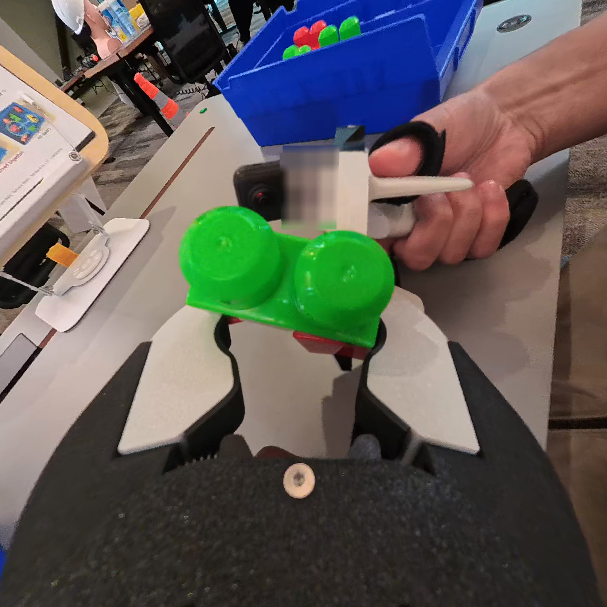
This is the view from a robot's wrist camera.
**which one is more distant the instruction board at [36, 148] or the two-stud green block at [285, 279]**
the instruction board

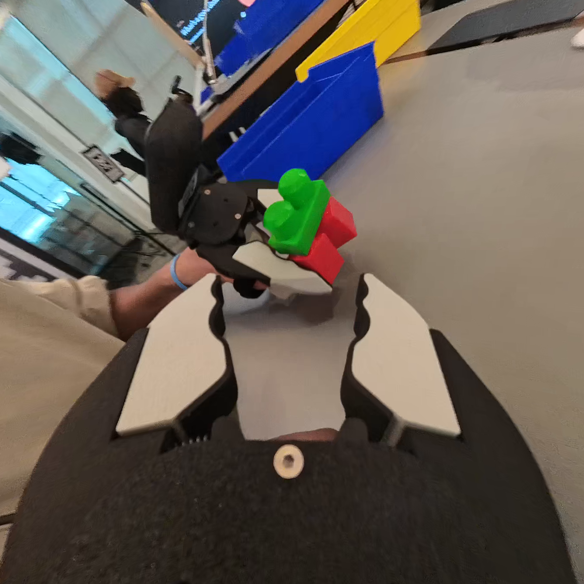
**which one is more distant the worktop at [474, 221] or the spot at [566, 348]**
the worktop at [474, 221]

